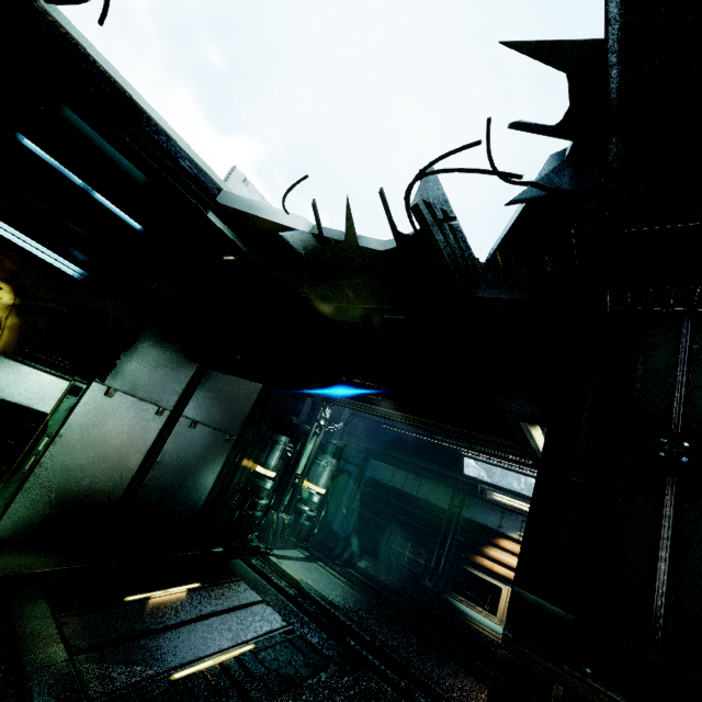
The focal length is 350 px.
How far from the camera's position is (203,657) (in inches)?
170

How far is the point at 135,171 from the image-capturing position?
4.28m

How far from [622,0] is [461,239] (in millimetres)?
1239

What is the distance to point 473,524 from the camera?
10.1 m

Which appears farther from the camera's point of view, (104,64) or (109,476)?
(109,476)

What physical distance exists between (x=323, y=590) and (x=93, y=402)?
5790mm

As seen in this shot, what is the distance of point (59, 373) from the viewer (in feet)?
19.2

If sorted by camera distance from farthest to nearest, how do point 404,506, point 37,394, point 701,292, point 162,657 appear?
1. point 404,506
2. point 37,394
3. point 162,657
4. point 701,292

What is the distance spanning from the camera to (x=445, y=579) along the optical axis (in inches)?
381

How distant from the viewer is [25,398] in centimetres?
555

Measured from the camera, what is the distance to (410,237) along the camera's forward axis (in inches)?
81.0

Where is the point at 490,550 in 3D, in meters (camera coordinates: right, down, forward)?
(3.80, 5.41, 9.53)

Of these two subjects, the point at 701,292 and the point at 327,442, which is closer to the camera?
the point at 701,292

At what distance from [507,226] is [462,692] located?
277 inches

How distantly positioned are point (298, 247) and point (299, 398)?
7.88m

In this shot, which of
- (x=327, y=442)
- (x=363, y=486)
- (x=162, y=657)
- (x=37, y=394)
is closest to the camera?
(x=162, y=657)

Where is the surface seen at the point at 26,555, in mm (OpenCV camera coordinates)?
(-4920, 3105, 5328)

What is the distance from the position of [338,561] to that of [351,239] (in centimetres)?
1030

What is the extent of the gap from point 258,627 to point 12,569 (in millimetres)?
3547

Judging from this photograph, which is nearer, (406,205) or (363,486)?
(406,205)

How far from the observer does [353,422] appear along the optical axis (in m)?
12.8

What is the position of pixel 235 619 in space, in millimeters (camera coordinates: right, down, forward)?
(-1717, 3978, 5207)

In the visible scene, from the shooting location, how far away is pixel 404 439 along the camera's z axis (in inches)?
452
